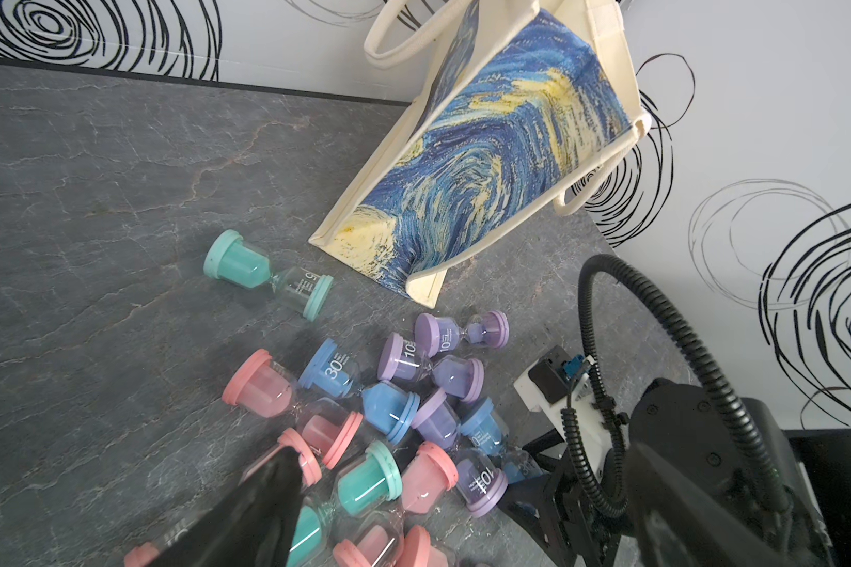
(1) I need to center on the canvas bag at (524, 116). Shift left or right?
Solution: right
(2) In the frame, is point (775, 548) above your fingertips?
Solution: no
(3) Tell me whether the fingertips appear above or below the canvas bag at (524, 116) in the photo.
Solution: below
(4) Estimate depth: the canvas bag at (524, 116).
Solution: 28.7 centimetres
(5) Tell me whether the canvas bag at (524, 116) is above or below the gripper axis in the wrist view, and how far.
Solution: 5.8 centimetres up
